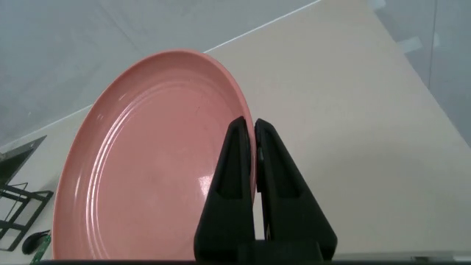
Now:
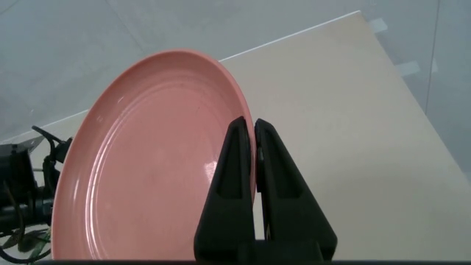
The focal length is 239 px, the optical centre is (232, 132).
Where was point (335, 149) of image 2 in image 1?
[332, 130]
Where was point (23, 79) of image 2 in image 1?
[18, 82]
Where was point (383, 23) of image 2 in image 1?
[382, 0]
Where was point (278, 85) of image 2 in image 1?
[272, 69]
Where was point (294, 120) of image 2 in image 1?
[290, 103]
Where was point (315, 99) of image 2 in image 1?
[310, 80]
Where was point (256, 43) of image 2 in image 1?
[249, 28]
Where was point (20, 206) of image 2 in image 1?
moved
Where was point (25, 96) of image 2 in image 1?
[21, 99]
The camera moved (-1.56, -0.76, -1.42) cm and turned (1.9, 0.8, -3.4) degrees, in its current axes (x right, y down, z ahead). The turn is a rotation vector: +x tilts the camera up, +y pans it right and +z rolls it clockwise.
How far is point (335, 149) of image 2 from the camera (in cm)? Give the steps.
In image 1: (332, 130)
Lens distortion: small
Without the rotation = (332, 130) rotated by (-1.9, -0.8, 3.4) degrees = (328, 144)
Parallax in x = 328 − 335 = -7 px, too small to triangulate
Depth by eye ≈ 33.9 cm
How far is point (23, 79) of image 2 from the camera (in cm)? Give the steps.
In image 1: (18, 82)
Lens distortion: small
Without the rotation = (18, 82) rotated by (-1.9, -0.8, 3.4) degrees = (17, 77)
Parallax in x = 17 − 23 = -6 px, too small to triangulate
Depth by eye ≈ 96.5 cm
